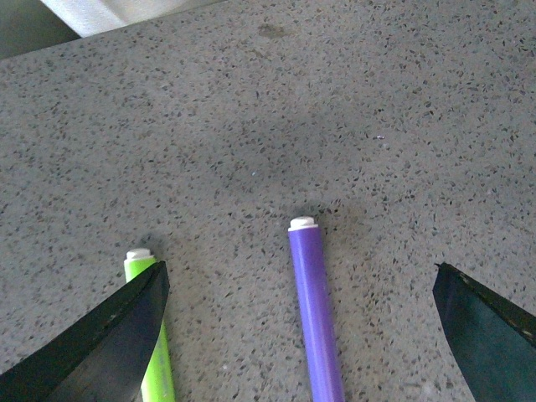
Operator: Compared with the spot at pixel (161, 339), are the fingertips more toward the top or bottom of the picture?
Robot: top
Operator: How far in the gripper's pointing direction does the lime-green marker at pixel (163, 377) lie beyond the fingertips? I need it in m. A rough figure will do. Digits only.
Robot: 0.02
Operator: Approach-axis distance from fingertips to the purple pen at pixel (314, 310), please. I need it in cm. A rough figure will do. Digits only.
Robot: 3
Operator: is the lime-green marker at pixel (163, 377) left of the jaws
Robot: yep
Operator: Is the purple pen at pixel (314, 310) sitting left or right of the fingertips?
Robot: right
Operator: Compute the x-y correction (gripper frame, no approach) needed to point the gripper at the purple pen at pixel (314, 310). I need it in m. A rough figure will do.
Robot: 0.01 right, 0.05 down
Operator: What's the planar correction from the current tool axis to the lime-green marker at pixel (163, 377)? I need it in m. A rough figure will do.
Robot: 0.06 left, 0.09 down
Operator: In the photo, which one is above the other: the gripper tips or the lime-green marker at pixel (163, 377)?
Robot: the gripper tips
